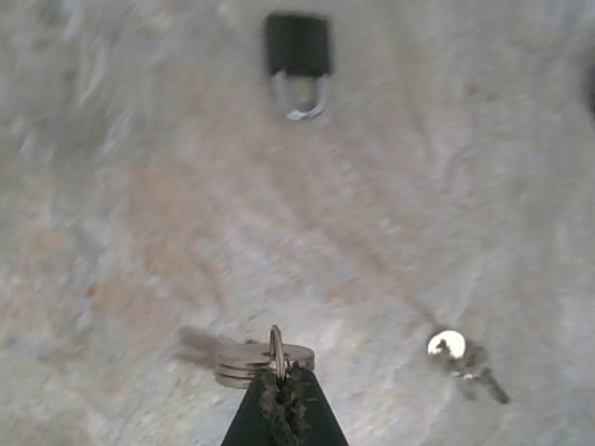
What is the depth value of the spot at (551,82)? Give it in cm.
33.5 cm.
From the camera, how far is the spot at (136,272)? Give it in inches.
9.7 in.
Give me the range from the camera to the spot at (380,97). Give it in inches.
11.6 in.
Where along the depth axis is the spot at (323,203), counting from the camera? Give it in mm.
279 mm.
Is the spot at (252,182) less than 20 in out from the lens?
Yes.
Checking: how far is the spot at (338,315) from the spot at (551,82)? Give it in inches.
7.4 in.
